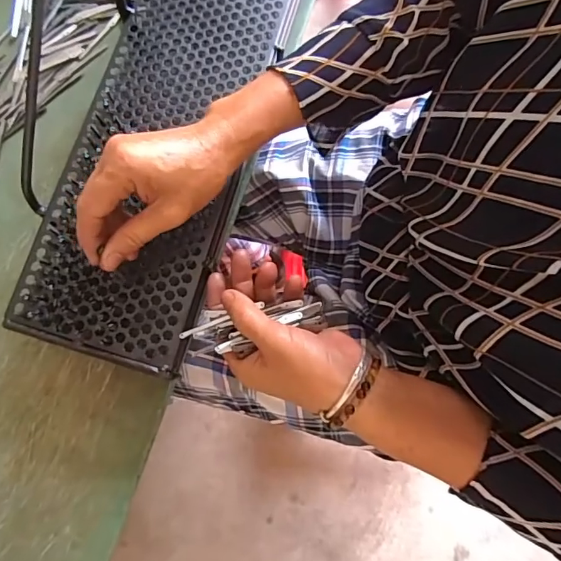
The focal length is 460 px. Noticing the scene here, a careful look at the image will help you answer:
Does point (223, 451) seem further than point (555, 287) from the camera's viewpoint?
Yes

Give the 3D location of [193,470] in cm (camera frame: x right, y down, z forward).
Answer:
(-19.0, 39.2, 99.2)

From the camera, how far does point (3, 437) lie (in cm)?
40.0

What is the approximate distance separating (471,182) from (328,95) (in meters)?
0.113

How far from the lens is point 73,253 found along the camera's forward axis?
0.355m

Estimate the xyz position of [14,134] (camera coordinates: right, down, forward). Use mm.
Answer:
(-278, -153, 443)

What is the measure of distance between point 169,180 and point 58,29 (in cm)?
33.5

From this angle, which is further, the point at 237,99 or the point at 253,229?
the point at 253,229

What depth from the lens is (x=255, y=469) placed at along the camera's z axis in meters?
1.012

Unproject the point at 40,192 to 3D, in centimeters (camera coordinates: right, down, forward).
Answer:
(-24.4, -9.0, 43.9)

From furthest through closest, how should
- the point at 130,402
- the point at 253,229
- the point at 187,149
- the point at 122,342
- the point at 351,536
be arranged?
1. the point at 351,536
2. the point at 253,229
3. the point at 130,402
4. the point at 122,342
5. the point at 187,149

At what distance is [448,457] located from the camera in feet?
1.024

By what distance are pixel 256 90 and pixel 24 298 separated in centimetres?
24.3

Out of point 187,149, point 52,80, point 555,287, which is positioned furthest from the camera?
point 52,80

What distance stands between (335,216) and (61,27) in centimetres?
37.0

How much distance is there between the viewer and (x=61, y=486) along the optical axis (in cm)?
39.5

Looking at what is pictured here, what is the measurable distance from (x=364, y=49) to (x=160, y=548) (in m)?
0.982

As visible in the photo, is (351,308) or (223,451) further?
(223,451)

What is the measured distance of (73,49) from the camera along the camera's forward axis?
46.7 cm

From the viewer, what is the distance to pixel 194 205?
0.998ft

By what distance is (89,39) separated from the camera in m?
0.470

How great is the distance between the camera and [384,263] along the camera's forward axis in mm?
426

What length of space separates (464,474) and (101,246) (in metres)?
0.277
